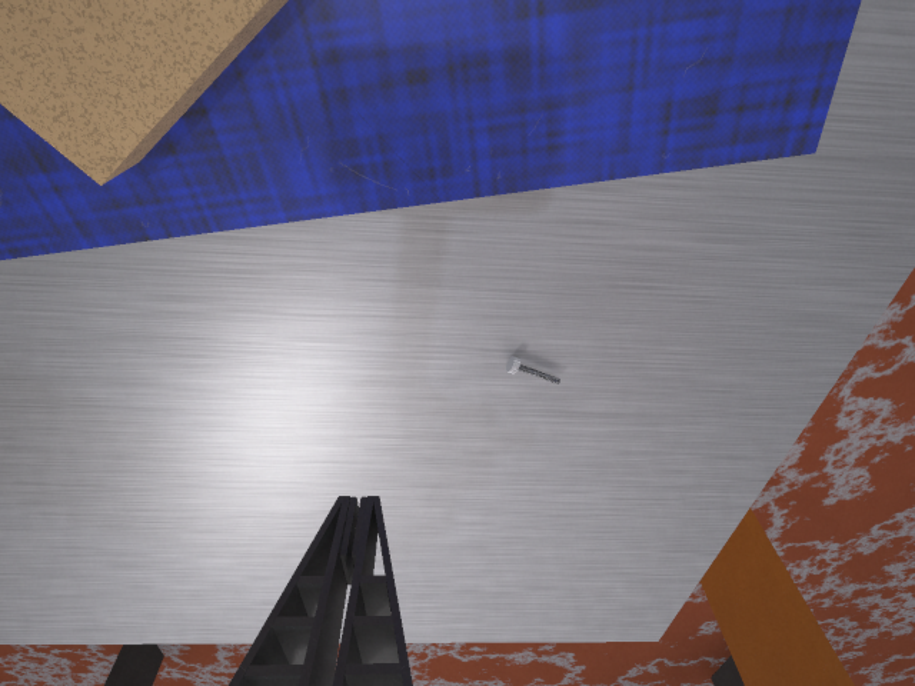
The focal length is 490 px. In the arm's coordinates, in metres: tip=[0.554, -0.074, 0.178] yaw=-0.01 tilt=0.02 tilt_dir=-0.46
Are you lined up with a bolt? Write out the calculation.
Bolt: pixel (516, 365)
Spot straight below the gripper: (390, 313)
Offset right in the picture ≈ 0.052 m
Offset up in the picture ≈ -0.022 m
Picture right, in the arm's axes = (cos(yaw), sin(yaw)) = (cos(-0.01), sin(-0.01)) = (1.000, -0.010)
Picture up, in the arm's axes = (-sin(yaw), cos(yaw)) = (0.010, 1.000)
Move = offset right × picture right + offset up × picture up = 0.052 × (1.000, -0.010) + (-0.022) × (0.010, 1.000) = (0.052, -0.023) m
New position = tip + move = (0.554, -0.074) + (0.052, -0.023) = (0.606, -0.097) m
Distance to move = √(0.052² + (-0.023)²) = 0.057 m
Lined up (within 0.02 m)? 0.057 ≥ 0.02, so no
